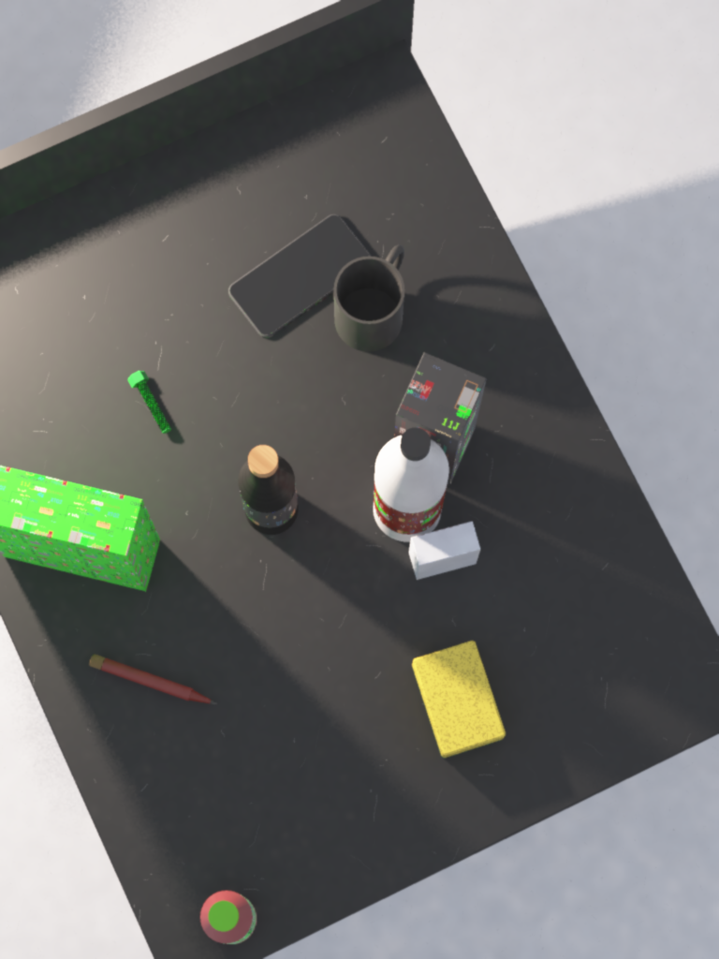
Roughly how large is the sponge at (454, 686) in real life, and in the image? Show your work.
True span ≈ 11.0 cm
Opposite edges: (442, 650), (474, 747)
Span in pixels = sqrt((474 - 442)^2 + (747 - 650)^2) = 102 px
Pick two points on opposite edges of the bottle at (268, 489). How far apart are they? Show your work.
True span ≈ 5.8 cm
Opposite edges: (240, 495), (294, 484)
Span in pixels = sqrt((294 - 240)^2 + (495 - 484)^2) = 55 px
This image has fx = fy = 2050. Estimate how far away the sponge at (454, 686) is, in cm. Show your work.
Depth = focal length * true span / span in pixels = 2050 * 11.0 / 102 = 221.1 cm
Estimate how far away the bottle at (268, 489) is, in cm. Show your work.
Depth = focal length * true span / span in pixels = 2050 * 5.8 / 55 = 216.2 cm
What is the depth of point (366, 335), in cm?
227.8
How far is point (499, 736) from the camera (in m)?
2.203
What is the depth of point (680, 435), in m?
3.201
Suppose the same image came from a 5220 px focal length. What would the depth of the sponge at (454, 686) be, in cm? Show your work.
Depth = focal length * true span / span in pixels = 5220 * 11.0 / 102 = 562.9 cm
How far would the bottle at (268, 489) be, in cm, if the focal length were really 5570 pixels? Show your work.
Depth = focal length * true span / span in pixels = 5570 * 5.8 / 55 = 587.4 cm
